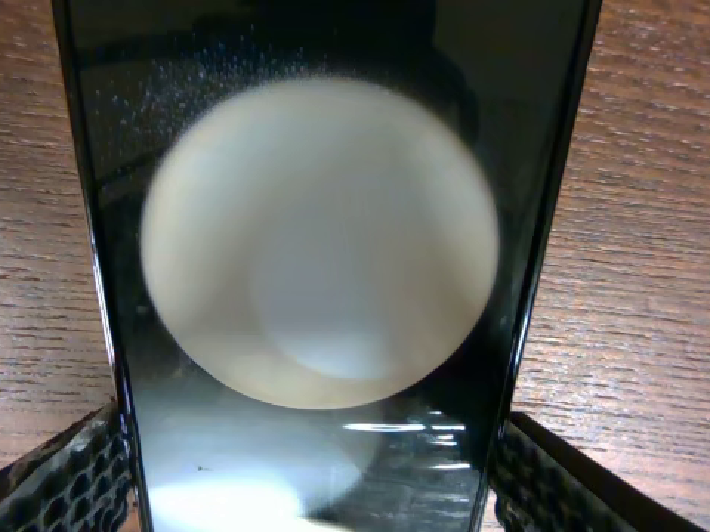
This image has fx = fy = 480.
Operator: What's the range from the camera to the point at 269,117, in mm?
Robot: Roughly 68 millimeters.
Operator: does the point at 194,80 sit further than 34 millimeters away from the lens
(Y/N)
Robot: Y.
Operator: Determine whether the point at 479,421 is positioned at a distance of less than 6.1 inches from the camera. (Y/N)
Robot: Y.
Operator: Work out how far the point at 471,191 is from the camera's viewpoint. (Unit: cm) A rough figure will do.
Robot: That's 7 centimeters.
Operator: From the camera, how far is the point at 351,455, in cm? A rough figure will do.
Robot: I'd say 9 centimeters.
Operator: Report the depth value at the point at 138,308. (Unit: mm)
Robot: Roughly 78 millimeters from the viewpoint.
